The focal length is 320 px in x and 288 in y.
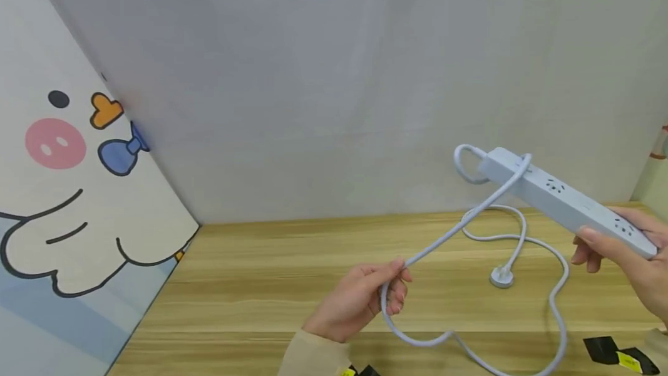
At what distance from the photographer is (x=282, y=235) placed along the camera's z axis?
728mm

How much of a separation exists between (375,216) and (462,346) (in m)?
0.323

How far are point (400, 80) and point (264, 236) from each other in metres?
0.472

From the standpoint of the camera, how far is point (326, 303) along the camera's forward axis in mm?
384

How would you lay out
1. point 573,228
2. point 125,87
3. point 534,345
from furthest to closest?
point 125,87, point 534,345, point 573,228

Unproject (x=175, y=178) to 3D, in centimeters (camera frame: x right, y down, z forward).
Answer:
(-35.7, -2.4, 74.1)

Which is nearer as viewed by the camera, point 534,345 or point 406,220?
point 534,345

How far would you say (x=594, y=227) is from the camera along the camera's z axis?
11.36 inches

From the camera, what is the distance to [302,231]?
730 mm

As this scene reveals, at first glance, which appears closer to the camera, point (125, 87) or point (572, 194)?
point (572, 194)

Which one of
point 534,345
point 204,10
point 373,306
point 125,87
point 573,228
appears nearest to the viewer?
point 573,228

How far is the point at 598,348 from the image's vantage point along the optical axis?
327 mm

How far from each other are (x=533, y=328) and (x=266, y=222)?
0.567 m

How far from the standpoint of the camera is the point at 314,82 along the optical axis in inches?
23.62

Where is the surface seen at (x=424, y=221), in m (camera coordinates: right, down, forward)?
(0.196, 0.079, 0.681)

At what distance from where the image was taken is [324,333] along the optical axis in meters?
0.379

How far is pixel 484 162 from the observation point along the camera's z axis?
13.80 inches

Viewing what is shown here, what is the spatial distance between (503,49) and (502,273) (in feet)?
1.392

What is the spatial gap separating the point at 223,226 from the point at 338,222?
0.287 meters

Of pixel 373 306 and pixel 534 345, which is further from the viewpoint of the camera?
pixel 534 345

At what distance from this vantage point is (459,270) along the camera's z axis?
595 millimetres

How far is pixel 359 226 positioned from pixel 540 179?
42.6 centimetres

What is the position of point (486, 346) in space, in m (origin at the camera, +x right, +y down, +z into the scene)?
(0.228, 0.262, 0.470)
